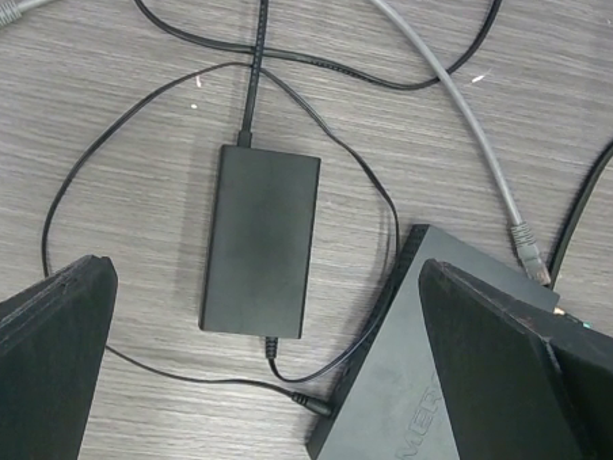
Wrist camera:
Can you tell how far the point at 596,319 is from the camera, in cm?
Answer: 37.8 centimeters
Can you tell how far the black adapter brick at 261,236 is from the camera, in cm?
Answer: 29.7 centimeters
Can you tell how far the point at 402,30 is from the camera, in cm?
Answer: 34.9 centimeters
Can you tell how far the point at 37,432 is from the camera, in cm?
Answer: 9.9 centimeters
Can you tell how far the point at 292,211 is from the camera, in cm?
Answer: 30.0 centimeters
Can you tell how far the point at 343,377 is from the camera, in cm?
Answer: 33.3 centimeters
